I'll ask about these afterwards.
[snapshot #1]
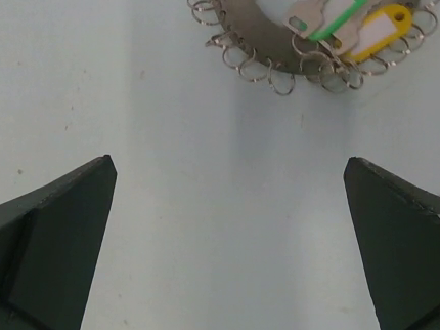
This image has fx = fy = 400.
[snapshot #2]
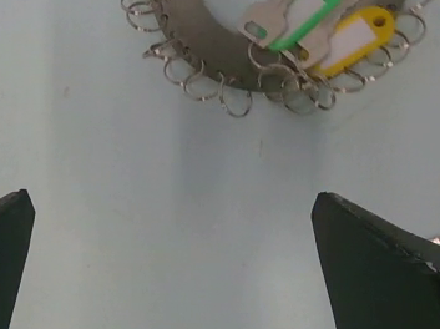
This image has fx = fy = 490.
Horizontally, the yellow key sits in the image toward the right.
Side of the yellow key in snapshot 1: right.
